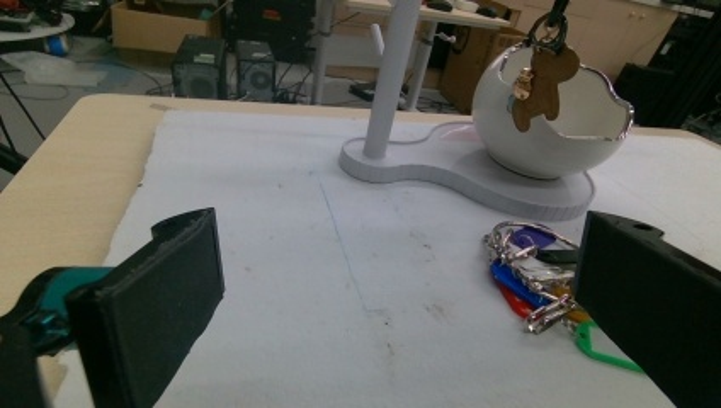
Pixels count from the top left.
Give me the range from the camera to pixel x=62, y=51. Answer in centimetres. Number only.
208.8
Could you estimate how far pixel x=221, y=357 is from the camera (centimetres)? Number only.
17.0
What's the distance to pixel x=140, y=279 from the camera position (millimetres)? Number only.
58
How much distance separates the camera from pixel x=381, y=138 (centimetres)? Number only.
31.5
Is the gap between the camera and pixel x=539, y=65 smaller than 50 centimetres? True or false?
True.
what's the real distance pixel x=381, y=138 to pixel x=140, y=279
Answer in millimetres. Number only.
271
